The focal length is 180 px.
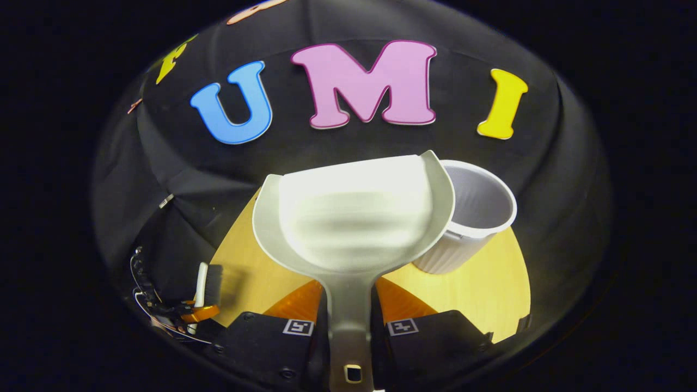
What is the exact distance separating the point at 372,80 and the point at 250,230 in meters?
0.684

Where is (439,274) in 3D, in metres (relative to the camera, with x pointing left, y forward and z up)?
(-0.243, 0.386, -0.226)

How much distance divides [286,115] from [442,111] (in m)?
0.425

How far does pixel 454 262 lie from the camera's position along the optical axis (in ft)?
1.000

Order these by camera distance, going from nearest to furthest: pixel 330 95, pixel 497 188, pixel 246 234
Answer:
1. pixel 497 188
2. pixel 330 95
3. pixel 246 234

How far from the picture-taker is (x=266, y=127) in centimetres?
44.1

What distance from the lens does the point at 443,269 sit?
0.356 m

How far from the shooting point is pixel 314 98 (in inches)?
14.37

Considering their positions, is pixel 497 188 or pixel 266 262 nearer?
pixel 497 188

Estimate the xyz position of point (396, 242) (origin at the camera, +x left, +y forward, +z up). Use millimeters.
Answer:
(-43, 149, -43)

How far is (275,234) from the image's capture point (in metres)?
0.162

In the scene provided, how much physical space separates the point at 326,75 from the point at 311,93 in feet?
0.227

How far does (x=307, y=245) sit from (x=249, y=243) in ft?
1.671

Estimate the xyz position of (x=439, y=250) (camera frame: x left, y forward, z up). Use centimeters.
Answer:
(-17.2, 28.8, -10.8)

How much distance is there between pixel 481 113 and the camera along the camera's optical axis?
314 millimetres

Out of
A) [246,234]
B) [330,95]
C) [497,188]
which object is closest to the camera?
[497,188]

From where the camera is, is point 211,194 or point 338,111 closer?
point 338,111

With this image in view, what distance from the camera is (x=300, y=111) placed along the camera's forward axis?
1.322 ft

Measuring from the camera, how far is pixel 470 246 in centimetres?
23.6

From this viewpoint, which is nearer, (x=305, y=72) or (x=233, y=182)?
(x=305, y=72)

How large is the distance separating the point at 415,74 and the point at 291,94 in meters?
0.312

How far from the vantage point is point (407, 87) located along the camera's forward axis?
317mm

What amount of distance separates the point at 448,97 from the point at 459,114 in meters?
0.060
